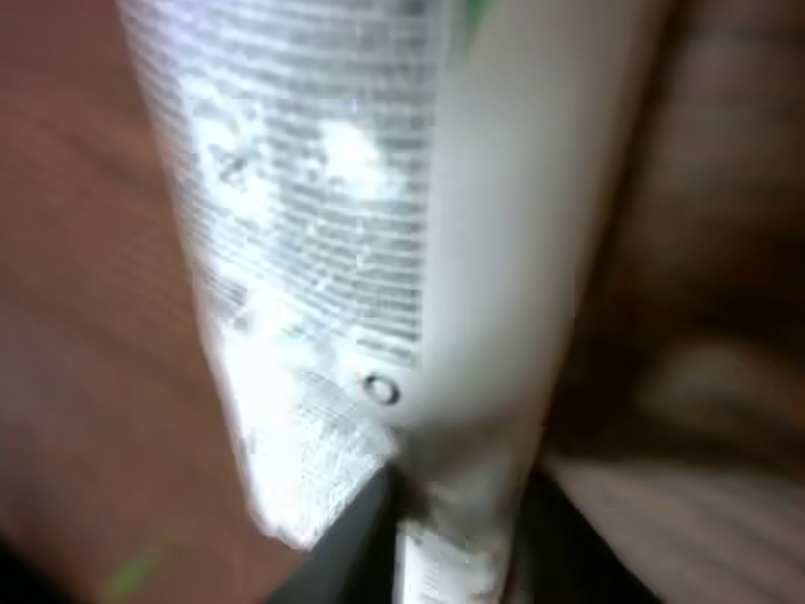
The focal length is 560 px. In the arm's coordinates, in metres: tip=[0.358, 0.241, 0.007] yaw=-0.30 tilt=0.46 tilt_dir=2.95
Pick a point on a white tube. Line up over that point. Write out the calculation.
White tube: at (391, 140)
Where the gripper would land: (459, 497)
Offset right in the picture ~ -0.012 m
Offset up in the picture ~ 0.059 m
Picture right, in the arm's axes = (cos(yaw), sin(yaw)) = (cos(-0.30), sin(-0.30)) = (0.955, -0.296)
Picture up, in the arm's axes = (-sin(yaw), cos(yaw)) = (0.296, 0.955)
Move = offset right * picture right + offset up * picture up = -0.012 * (0.955, -0.296) + 0.059 * (0.296, 0.955) = (0.006, 0.060) m
New position = tip + move = (0.358, 0.241) + (0.006, 0.060) = (0.364, 0.301) m
Distance to move = sqrt(0.006**2 + 0.060**2) = 0.060 m
Already lined up (within 0.02 m)? 0.060 >= 0.02, so no
